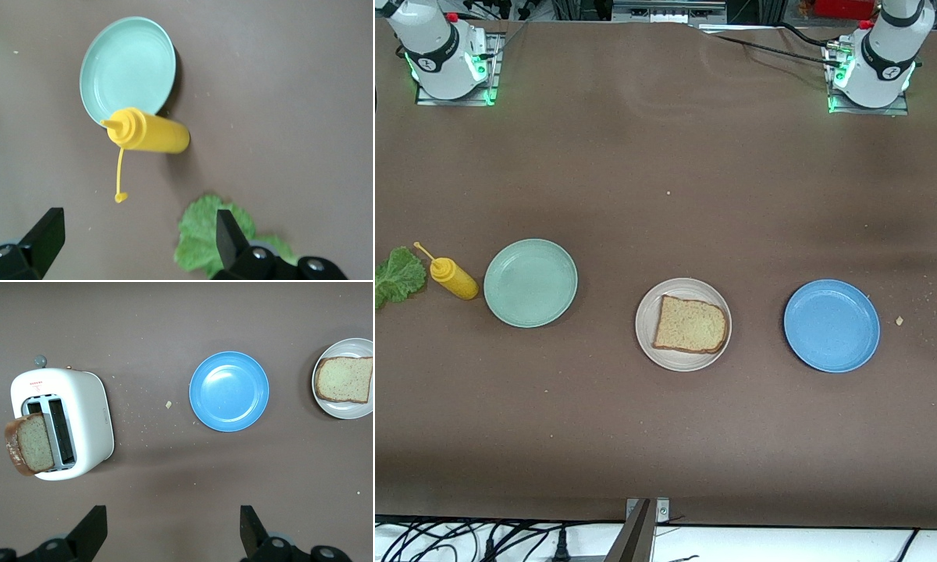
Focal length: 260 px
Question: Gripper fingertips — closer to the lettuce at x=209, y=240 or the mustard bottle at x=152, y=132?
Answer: The mustard bottle

